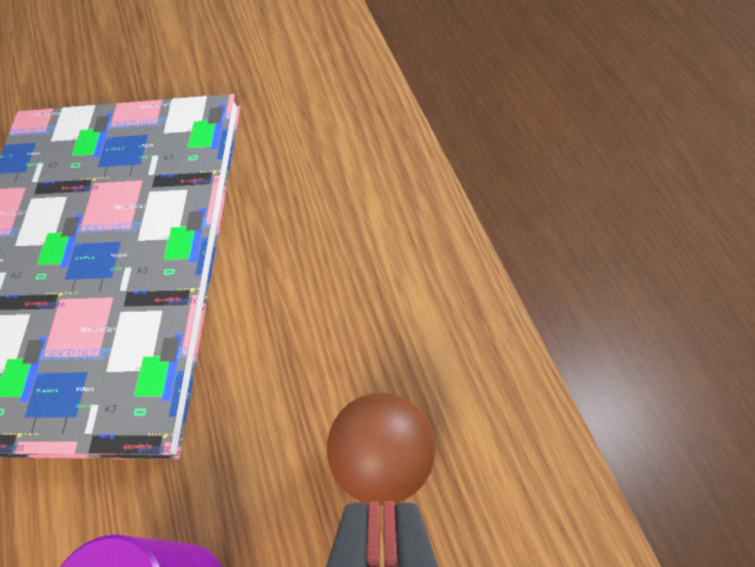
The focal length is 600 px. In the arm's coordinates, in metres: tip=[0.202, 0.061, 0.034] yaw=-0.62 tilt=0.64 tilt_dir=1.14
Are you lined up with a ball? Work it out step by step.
Ball: pixel (380, 448)
Where the gripper would land, going straight down: (425, 544)
Gap right in the image ≈ -0.013 m
Gap up in the image ≈ 0.030 m
Image right, in the arm's axes = (cos(yaw), sin(yaw)) = (cos(-0.62), sin(-0.62)) = (0.814, -0.581)
Image up, in the arm's axes = (-sin(yaw), cos(yaw)) = (0.581, 0.814)
Move = gap right × image right + gap up × image up = -0.013 × (0.814, -0.581) + 0.030 × (0.581, 0.814) = (0.007, 0.032) m
Target = tip + move = (0.202, 0.061) + (0.007, 0.032) = (0.209, 0.093) m
Length of the move = √(0.007² + 0.032²) = 0.033 m
Lined up (within 0.02 m)? 0.033 ≥ 0.02, so no
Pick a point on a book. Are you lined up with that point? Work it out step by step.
Book: pixel (107, 273)
Where the gripper would land, going straight down: (425, 544)
Gap right in the image ≈ -0.156 m
Gap up in the image ≈ 0.128 m
Image right, in the arm's axes = (cos(yaw), sin(yaw)) = (cos(-0.62), sin(-0.62)) = (0.814, -0.581)
Image up, in the arm's axes = (-sin(yaw), cos(yaw)) = (0.581, 0.814)
Move = gap right × image right + gap up × image up = -0.156 × (0.814, -0.581) + 0.128 × (0.581, 0.814) = (-0.053, 0.195) m
Target = tip + move = (0.202, 0.061) + (-0.053, 0.195) = (0.149, 0.256) m
Length of the move = √((-0.053)² + 0.195²) = 0.202 m
Lined up (within 0.02 m)? 0.202 ≥ 0.02, so no
